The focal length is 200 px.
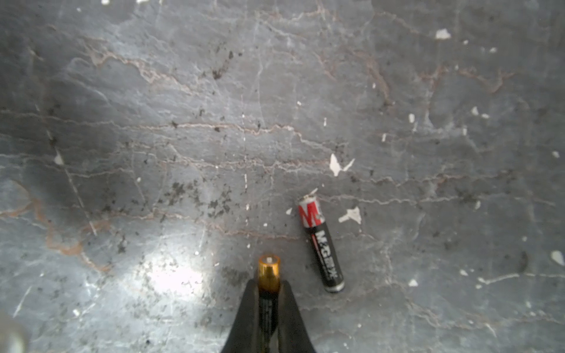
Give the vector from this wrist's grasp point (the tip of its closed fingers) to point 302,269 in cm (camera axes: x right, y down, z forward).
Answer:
(1.7, -0.7, 0.3)

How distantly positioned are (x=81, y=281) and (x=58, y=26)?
109 mm

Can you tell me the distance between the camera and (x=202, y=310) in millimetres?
97

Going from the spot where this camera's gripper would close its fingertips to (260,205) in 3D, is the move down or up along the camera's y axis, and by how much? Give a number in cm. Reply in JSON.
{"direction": "up", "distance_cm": 3.8}

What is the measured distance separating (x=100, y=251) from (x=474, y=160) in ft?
0.612

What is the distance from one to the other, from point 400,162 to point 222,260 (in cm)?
9.8

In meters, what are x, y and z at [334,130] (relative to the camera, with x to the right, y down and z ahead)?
(0.030, -0.021, 0.094)

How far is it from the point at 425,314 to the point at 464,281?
0.084 ft

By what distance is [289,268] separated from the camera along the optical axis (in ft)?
0.320

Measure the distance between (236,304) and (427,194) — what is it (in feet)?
0.354

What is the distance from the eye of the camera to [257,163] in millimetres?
94

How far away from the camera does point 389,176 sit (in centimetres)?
9.7

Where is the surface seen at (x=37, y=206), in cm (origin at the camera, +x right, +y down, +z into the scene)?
(-10.8, 1.2, 9.1)

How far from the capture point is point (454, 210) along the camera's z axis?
0.099 meters

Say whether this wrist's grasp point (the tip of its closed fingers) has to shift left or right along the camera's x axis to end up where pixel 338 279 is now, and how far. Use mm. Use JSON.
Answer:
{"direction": "right", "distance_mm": 31}

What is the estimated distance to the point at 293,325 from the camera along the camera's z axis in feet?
0.215

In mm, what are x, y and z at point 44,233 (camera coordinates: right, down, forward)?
(-106, 25, 92)

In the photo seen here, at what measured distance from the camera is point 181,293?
0.096 m

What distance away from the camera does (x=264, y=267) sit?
0.290ft

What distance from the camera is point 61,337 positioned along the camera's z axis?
9.5cm

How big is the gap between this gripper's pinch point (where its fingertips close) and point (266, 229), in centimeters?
2.7

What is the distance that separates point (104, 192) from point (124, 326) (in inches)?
2.45
